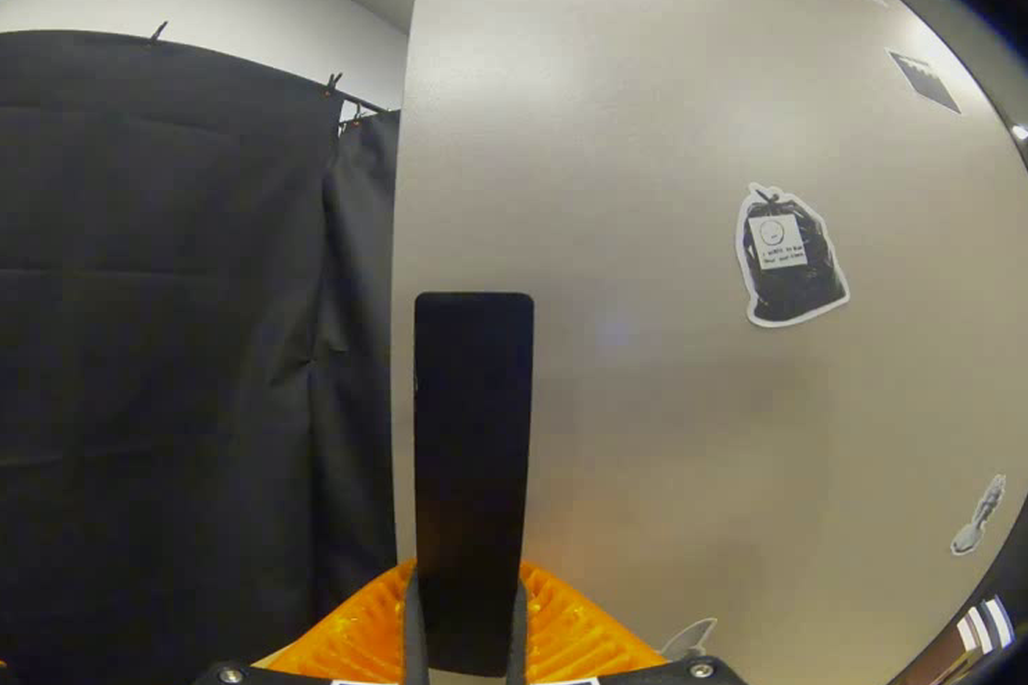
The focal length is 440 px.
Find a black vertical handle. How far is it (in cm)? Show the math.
Pixel: (470, 326)
Endpoints: (415, 483), (525, 483)
Size in pixels = 525 − 415 = 110 px
True size ≈ 2.9 cm
Distance = focal length × true size ÷ size in pixels = 440 × 2.9 ÷ 110 = 11.6 cm
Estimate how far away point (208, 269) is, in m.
0.646
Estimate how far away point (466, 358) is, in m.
0.112
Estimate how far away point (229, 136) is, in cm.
65.6
